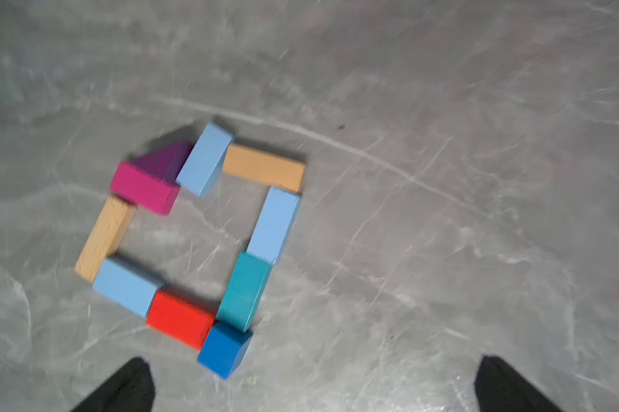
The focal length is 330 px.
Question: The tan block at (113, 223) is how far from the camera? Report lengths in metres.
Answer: 0.322

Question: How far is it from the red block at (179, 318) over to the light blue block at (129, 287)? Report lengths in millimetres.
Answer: 56

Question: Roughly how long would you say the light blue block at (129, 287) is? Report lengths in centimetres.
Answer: 6.0

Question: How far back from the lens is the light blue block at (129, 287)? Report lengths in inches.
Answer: 12.3

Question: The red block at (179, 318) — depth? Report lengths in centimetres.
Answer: 30.2

